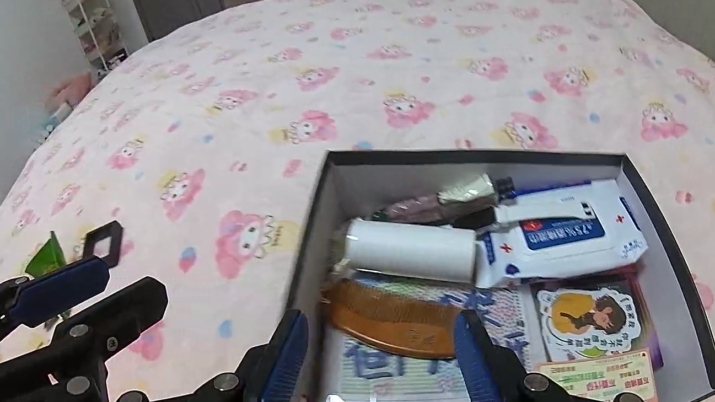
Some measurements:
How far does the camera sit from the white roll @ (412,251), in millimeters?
Maybe 252 millimeters.
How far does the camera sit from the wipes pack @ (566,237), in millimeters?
Maybe 248 millimeters.
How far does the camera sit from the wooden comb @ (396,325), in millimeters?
Maybe 243 millimeters.
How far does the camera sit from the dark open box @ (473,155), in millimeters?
Maybe 278 millimeters.
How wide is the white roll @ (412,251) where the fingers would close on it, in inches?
Probably around 1.6 inches.
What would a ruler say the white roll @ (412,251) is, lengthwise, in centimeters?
My estimate is 10.0 centimeters.
